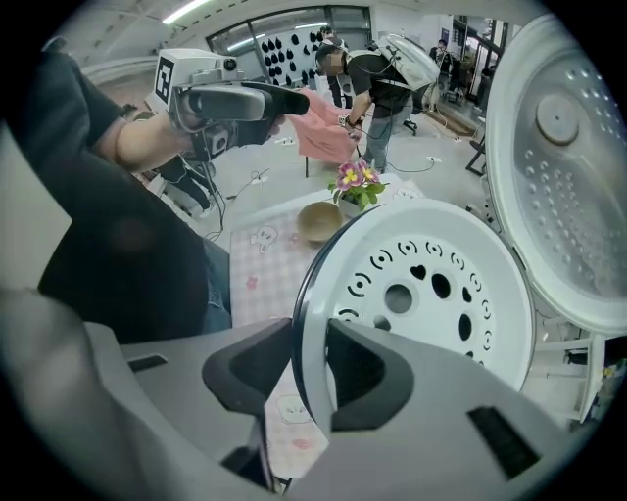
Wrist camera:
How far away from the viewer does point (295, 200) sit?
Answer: 48 centimeters.
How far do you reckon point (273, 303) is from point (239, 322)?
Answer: 11 centimeters.
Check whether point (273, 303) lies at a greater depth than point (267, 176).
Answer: No.
